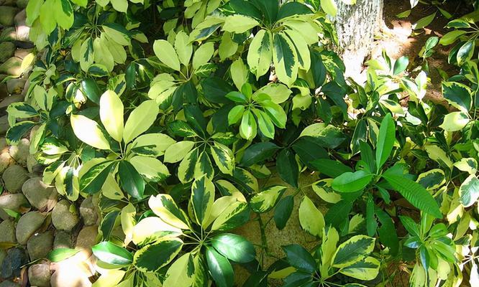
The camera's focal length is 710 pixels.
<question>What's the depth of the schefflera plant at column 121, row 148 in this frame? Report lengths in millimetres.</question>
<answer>approx. 1211 mm</answer>
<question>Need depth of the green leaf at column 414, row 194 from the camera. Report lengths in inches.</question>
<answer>approx. 42 in</answer>
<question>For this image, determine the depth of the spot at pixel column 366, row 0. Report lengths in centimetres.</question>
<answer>approx. 151 cm</answer>
